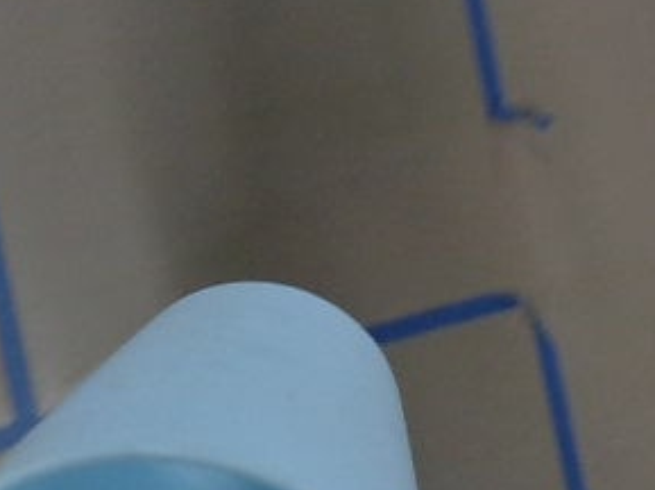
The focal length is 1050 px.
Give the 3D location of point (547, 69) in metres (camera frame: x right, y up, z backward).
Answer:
(0.100, 0.080, -0.478)

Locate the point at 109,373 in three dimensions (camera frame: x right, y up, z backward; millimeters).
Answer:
(-34, -20, -163)

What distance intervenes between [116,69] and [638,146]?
0.781 feet

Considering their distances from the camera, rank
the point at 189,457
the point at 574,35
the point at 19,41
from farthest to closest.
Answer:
the point at 574,35, the point at 19,41, the point at 189,457

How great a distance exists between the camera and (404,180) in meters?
0.47

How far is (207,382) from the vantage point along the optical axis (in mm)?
150

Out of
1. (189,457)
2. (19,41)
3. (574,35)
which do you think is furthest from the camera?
(574,35)

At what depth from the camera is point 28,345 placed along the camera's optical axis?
45.2 cm

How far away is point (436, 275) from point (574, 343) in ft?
0.24

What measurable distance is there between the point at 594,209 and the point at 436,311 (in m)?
0.09

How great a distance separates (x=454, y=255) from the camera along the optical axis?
47.5 centimetres

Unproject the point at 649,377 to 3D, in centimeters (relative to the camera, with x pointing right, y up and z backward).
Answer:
(15.1, -6.2, -48.9)

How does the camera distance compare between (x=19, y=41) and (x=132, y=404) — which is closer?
(x=132, y=404)

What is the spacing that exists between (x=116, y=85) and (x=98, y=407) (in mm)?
327

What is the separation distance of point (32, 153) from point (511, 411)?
0.790 ft

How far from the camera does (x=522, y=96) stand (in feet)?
1.57

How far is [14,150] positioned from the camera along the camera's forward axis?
0.45 metres

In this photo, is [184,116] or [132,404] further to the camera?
[184,116]

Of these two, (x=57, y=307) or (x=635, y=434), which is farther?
(x=635, y=434)

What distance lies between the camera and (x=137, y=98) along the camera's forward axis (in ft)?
1.50

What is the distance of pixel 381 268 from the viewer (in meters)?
0.47

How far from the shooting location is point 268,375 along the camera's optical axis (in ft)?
0.51

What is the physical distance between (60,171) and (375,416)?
0.31 meters
